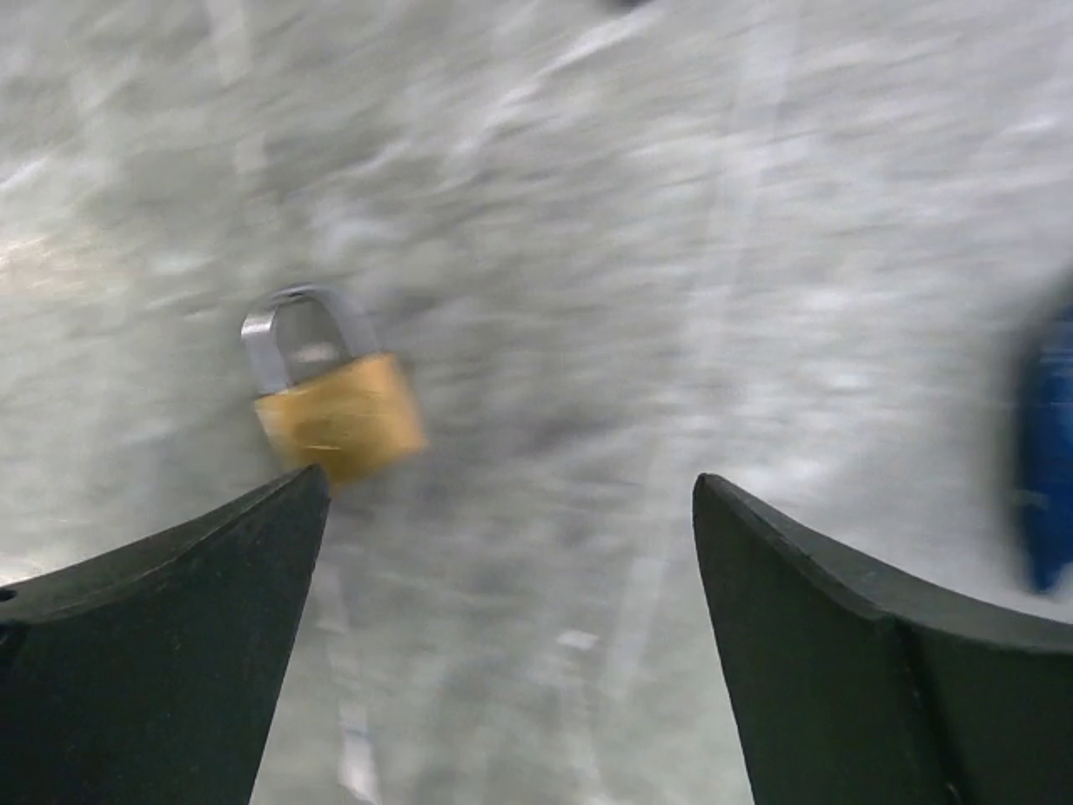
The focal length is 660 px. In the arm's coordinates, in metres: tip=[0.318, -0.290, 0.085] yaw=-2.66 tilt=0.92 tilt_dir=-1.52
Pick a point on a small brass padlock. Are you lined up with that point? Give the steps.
Small brass padlock: pixel (347, 420)
Going straight down, the gripper lands at: (412, 446)
Offset right in the picture: about -0.023 m
Offset up in the picture: about 0.011 m
Picture right, in the arm's axes = (cos(yaw), sin(yaw)) = (cos(-2.66), sin(-2.66)) = (-0.886, -0.463)
Picture up, in the arm's axes = (-sin(yaw), cos(yaw)) = (0.463, -0.886)
Move = offset right * picture right + offset up * picture up = -0.023 * (-0.886, -0.463) + 0.011 * (0.463, -0.886) = (0.025, 0.001) m
Target = tip + move = (0.318, -0.290) + (0.025, 0.001) = (0.343, -0.289) m
Distance to move = sqrt(0.025^2 + 0.001^2) = 0.025 m
Lined up (within 0.02 m)? 0.025 >= 0.02, so no
